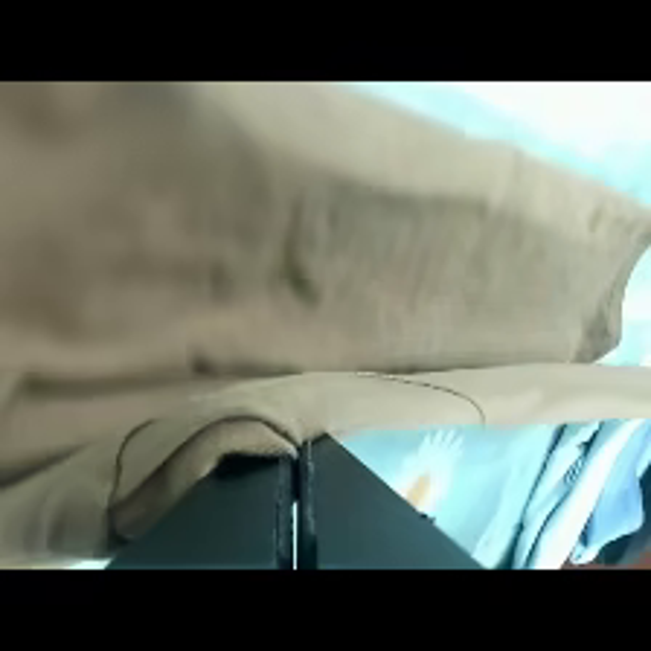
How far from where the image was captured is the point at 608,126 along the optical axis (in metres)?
0.47

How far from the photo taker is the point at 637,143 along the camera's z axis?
1.676 feet

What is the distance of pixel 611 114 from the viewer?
1.520ft

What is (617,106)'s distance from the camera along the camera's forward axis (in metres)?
0.46

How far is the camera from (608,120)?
46.3cm
